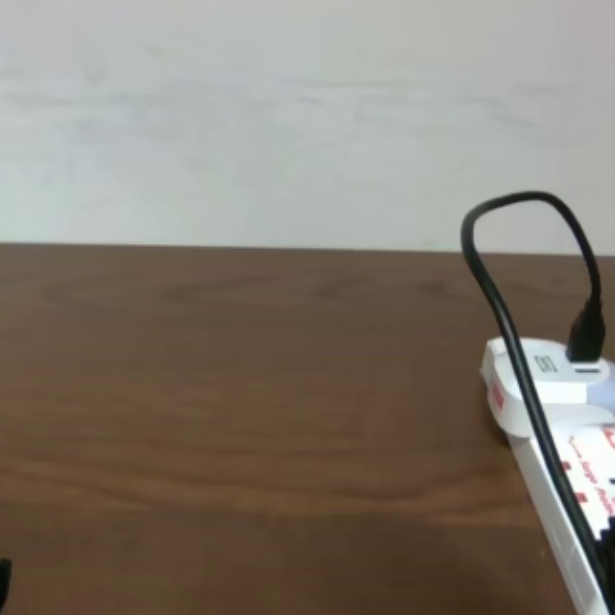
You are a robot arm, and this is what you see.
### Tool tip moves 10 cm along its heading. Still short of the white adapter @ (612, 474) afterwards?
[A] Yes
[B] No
[A]

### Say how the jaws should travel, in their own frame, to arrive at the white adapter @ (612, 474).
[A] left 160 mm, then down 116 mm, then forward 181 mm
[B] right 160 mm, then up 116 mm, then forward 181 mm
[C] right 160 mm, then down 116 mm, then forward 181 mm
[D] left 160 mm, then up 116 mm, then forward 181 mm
[C]

